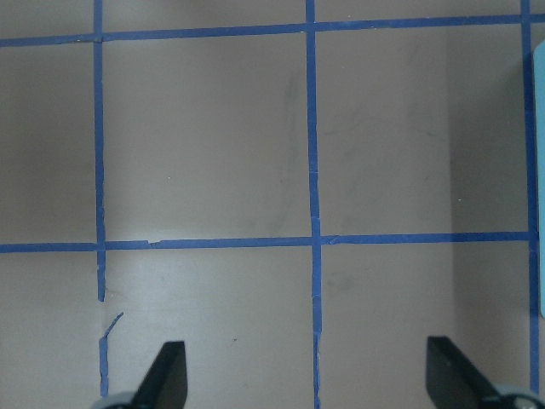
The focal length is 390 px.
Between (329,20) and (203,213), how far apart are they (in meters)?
0.261

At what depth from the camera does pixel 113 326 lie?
18.01 inches

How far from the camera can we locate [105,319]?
1.501ft

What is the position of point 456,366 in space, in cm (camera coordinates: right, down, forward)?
(5.6, 5.1, 12.2)

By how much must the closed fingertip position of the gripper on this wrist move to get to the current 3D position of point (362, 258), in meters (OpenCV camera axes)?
(0.085, 0.004, 0.285)

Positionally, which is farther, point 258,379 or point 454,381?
point 258,379

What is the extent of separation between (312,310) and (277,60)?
288mm

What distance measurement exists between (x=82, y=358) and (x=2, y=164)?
9.71 inches

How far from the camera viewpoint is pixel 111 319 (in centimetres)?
45.7

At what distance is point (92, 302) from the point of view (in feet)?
1.502

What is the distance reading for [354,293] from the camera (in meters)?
0.446

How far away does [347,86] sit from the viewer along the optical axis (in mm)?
444

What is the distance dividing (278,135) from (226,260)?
155 millimetres

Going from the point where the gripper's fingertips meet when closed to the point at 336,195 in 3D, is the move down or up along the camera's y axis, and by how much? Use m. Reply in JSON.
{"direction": "up", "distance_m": 0.067}

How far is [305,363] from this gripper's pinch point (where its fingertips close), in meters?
0.316

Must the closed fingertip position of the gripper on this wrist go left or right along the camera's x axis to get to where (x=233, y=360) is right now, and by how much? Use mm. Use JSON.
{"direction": "left", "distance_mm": 61}

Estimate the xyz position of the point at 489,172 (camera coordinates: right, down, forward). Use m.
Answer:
(0.235, -0.033, 0.437)

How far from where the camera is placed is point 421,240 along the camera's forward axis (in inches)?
17.39

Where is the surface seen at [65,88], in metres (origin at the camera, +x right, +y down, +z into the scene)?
(-0.247, -0.132, 0.457)

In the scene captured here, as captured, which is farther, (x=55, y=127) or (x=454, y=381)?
(x=55, y=127)

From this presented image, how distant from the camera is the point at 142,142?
0.454m

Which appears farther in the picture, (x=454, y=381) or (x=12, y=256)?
(x=12, y=256)

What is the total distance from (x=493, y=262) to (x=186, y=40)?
427mm

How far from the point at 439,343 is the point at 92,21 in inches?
19.34

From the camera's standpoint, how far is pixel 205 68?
1.477 feet
